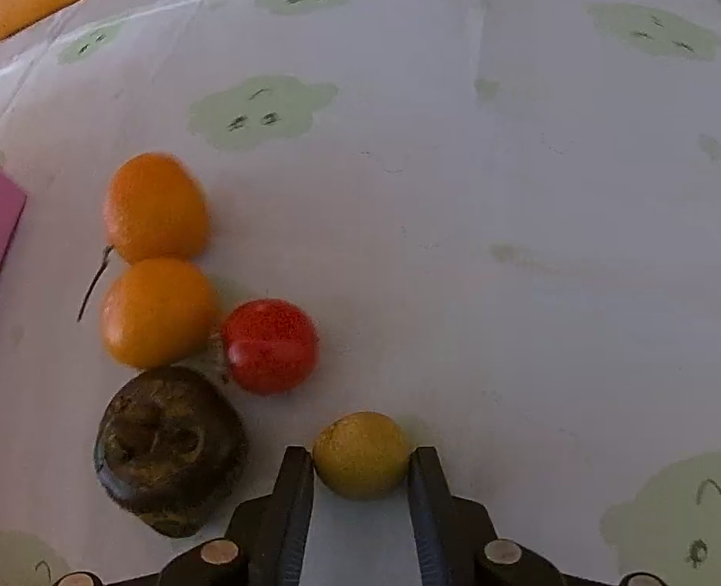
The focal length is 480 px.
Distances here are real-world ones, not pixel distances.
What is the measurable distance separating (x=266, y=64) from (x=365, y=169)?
8.9cm

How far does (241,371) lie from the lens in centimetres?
13.0

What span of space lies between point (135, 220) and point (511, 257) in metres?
0.121

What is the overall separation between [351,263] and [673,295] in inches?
4.18

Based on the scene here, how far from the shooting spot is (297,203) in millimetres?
170

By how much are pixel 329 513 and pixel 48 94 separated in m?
0.318

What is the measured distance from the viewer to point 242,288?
0.161 m

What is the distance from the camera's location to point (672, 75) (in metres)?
0.162

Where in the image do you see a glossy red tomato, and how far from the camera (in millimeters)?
[269, 345], 130 millimeters

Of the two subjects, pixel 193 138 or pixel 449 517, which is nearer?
pixel 449 517

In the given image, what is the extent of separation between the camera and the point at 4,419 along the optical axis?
0.160 meters

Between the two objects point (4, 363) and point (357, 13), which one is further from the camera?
point (357, 13)

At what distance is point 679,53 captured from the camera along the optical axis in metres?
0.166

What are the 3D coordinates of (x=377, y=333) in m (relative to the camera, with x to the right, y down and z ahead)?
(0.005, 0.012, 0.144)

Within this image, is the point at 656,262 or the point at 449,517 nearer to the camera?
the point at 449,517

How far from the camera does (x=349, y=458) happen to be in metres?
0.114

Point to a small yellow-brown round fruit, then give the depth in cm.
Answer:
(360, 454), 11.4 cm

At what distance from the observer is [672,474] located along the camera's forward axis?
0.109 meters

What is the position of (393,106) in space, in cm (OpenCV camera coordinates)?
(1.3, -7.4, 18.0)
